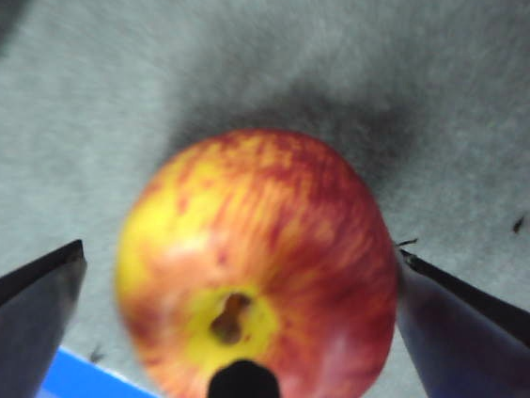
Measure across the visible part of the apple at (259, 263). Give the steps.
Real span ≈ 7.0 cm
Opposite edges: (116, 263), (394, 263)
Apparent span = 394 - 116 = 278 px
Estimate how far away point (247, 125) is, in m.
0.144
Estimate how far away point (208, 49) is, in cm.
13.9
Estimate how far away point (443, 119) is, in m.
0.136
